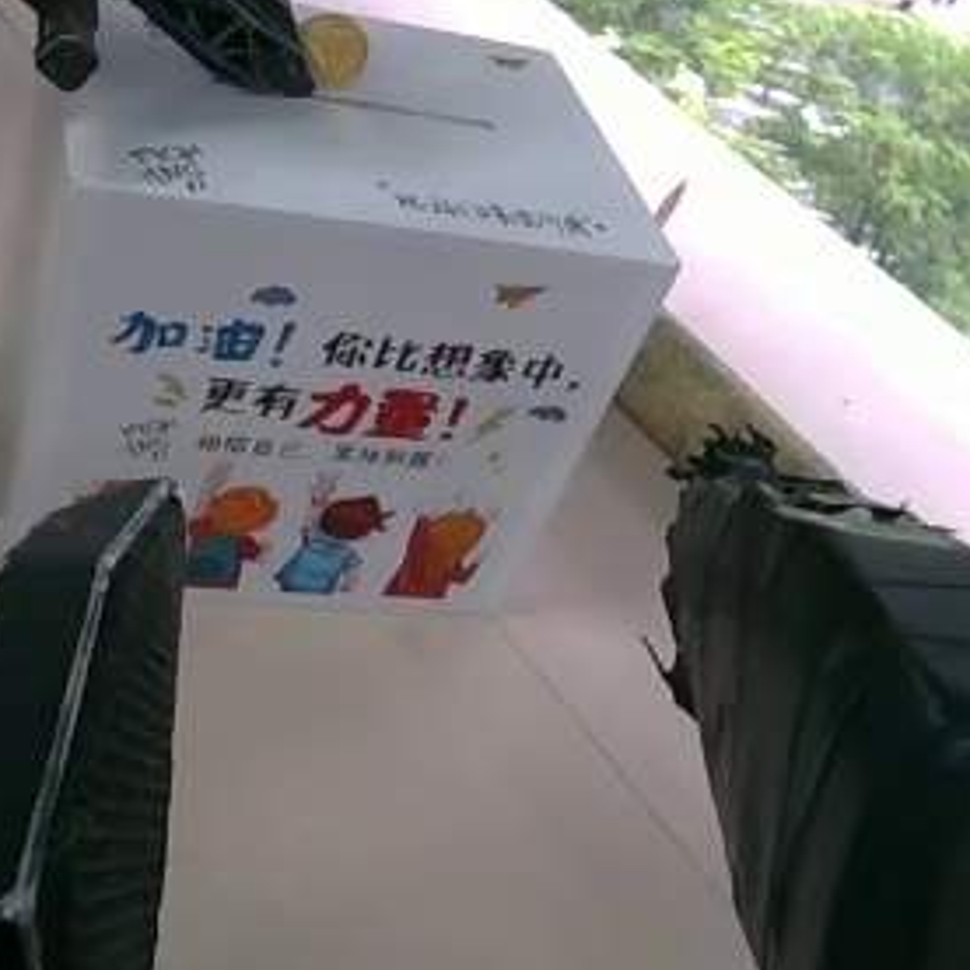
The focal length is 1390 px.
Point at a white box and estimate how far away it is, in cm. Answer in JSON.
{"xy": [355, 316], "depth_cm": 38.1}
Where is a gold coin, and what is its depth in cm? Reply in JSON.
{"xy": [337, 47], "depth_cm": 41.3}
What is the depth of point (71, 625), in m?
0.075
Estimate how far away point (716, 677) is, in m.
0.095
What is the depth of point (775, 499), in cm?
9.3
